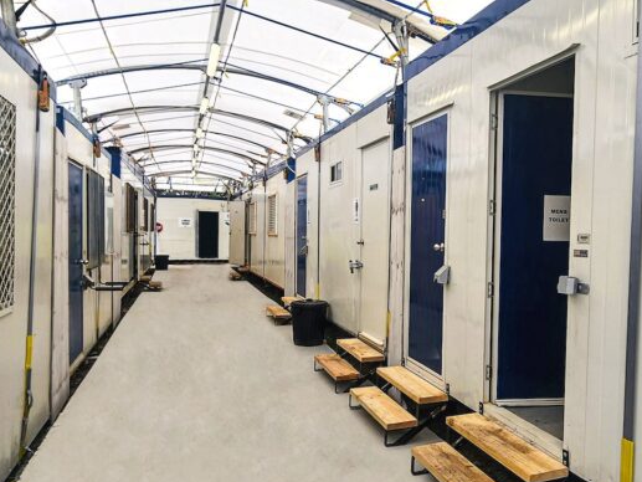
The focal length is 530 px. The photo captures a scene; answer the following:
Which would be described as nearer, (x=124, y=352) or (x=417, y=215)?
(x=417, y=215)

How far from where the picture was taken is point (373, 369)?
4.97 metres

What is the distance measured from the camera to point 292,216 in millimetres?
9193

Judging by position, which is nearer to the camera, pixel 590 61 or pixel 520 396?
pixel 590 61

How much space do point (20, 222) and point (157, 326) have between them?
4.92 m

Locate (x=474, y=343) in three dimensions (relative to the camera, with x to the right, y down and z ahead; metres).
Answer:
(1.03, 0.68, 3.38)

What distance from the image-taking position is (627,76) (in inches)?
83.4

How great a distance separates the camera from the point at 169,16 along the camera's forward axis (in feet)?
19.1

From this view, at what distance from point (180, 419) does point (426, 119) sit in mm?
2973

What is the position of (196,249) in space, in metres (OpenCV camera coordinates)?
(-4.64, 0.34, 22.30)

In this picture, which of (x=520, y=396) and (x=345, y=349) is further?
(x=345, y=349)

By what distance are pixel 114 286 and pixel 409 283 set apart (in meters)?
3.63

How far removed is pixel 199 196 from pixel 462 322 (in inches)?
745

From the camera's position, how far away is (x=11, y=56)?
343 cm

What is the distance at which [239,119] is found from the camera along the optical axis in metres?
10.3

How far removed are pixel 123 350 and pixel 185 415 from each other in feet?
8.63

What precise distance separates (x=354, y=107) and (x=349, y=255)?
266cm

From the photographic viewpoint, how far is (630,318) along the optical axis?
206 centimetres

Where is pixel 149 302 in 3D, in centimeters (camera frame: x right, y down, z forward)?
(-304, 115, 1066)

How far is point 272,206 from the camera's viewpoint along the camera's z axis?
450 inches

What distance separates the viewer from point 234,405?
4.46 meters

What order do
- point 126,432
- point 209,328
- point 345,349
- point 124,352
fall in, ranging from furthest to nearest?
point 209,328
point 124,352
point 345,349
point 126,432

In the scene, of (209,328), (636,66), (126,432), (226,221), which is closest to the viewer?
(636,66)
